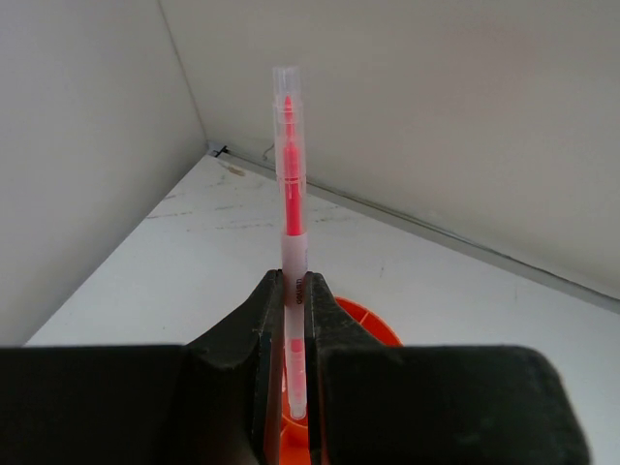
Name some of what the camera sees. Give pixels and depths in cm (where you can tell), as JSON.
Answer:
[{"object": "thin red pen", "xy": [290, 194], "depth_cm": 12.4}, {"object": "tub", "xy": [377, 329]}]

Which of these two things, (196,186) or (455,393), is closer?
(455,393)

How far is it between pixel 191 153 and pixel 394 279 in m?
0.346

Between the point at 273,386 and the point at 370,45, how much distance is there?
0.336 meters

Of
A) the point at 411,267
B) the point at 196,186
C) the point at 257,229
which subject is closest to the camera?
the point at 411,267

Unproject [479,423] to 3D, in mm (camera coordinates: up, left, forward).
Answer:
(-15, -14, 31)

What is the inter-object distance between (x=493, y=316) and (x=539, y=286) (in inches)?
2.80

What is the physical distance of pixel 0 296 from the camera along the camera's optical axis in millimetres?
375

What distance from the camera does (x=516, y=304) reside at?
1.352 feet

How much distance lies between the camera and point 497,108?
33.0 cm

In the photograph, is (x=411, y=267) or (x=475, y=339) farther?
(x=411, y=267)

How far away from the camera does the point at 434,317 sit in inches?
15.88

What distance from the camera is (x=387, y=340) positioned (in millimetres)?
293

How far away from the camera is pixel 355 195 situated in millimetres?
516

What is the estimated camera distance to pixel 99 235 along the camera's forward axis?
17.87 inches

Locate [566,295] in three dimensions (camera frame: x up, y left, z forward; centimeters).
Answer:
(-6.5, -28.3, 41.9)

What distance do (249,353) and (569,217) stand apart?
1.352 feet

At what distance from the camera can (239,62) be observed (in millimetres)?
435
